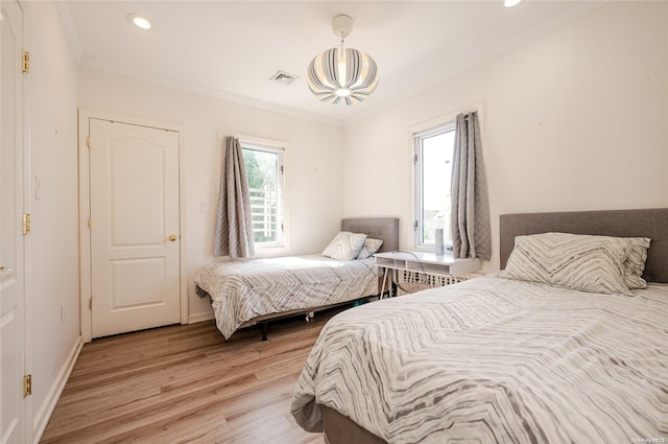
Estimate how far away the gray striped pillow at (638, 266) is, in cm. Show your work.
Edges: (637, 237), (637, 288)
True size ≈ 31.1 cm
Apparent size = 288 - 237 = 51 px
Focal length ≈ 280 px
Depth = focal length × true size / apparent size = 280 × 31.1 / 51 = 170.7 cm
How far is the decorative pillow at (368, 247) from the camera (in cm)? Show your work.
Edges: (357, 259), (382, 240)
True size ≈ 40.9 cm
Apparent size = √((382 - 357)² + (259 - 240)²) = 31 px
Depth = focal length × true size / apparent size = 280 × 40.9 / 31 = 369.4 cm
